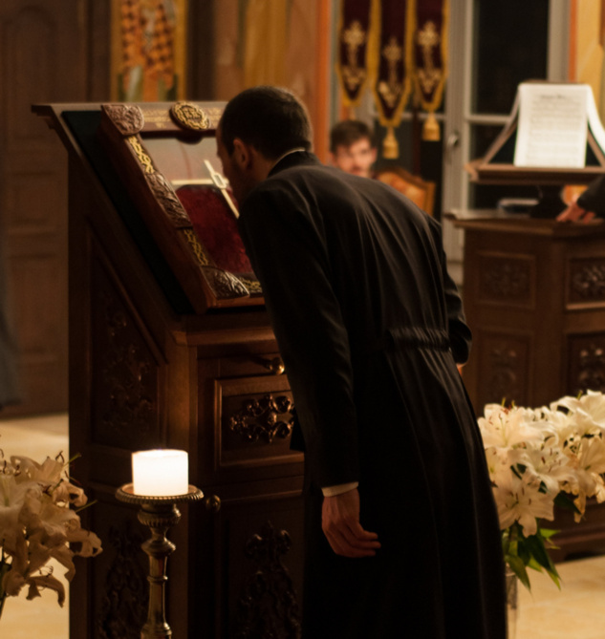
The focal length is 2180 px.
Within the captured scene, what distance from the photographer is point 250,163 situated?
420 cm

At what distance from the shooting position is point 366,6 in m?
12.2

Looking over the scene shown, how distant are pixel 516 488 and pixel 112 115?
1242 millimetres

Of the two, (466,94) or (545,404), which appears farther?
(466,94)

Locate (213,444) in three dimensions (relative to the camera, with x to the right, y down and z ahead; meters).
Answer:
(-0.19, 0.27, 4.73)

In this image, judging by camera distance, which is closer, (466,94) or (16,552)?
(16,552)

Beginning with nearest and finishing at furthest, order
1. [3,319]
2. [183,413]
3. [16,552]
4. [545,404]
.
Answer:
[16,552] → [183,413] → [545,404] → [3,319]

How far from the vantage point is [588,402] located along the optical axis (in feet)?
16.9

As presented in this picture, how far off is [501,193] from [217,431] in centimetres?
841

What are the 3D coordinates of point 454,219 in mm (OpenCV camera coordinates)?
(592, -391, 8511)

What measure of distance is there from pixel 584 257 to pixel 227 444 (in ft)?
11.5

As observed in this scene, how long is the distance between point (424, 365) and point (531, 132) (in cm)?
464

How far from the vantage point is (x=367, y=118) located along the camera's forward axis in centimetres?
1296

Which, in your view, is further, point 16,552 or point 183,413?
point 183,413

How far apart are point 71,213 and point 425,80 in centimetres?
721

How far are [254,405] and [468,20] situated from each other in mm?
8247

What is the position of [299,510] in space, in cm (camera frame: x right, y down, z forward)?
(-1, 44, 504)

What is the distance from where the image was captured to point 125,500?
4.42 meters

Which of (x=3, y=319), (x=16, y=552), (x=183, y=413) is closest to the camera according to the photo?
(x=16, y=552)

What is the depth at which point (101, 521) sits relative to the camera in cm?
509

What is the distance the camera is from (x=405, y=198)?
4.31m

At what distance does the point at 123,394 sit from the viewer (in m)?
4.96

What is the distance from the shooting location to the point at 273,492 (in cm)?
494
